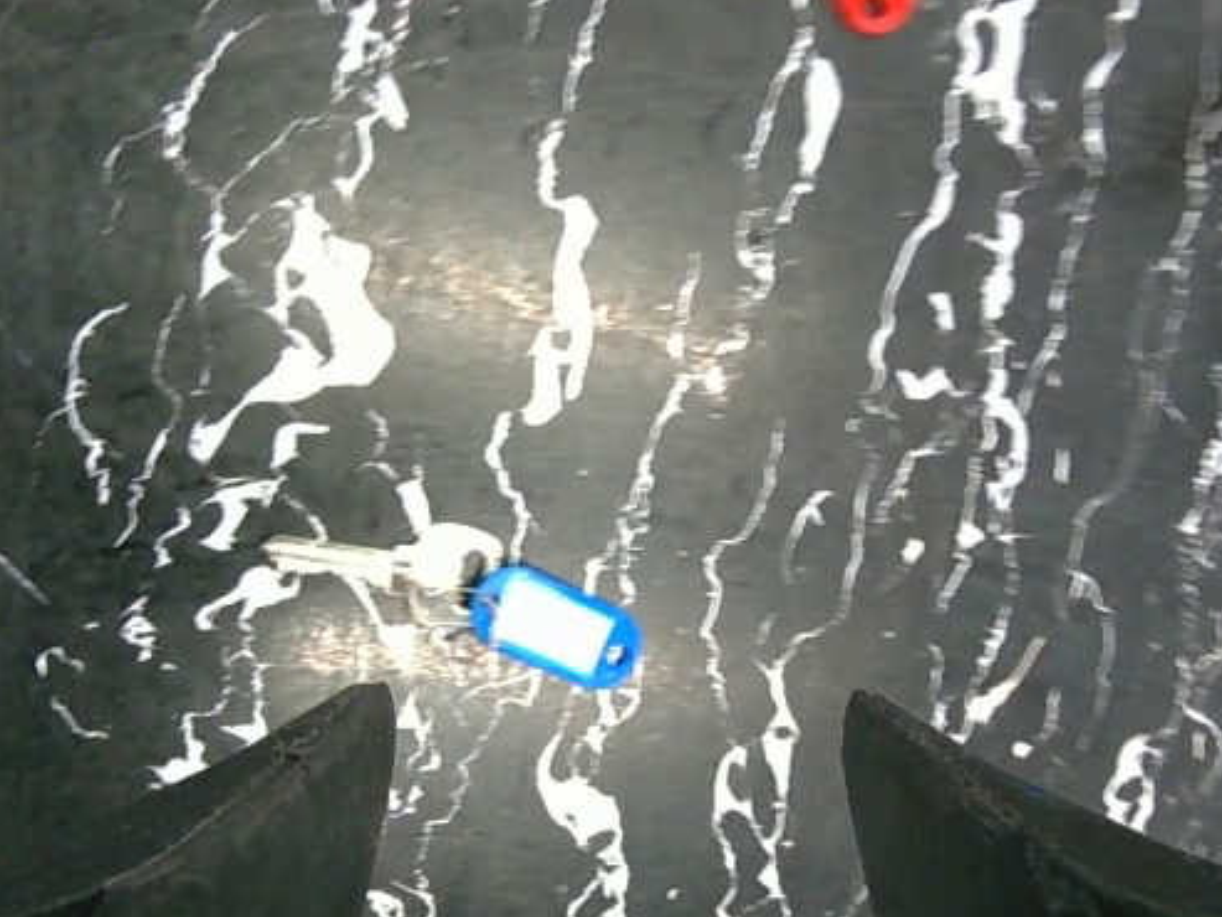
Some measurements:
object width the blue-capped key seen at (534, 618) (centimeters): 2.2
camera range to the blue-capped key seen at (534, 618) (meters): 0.240
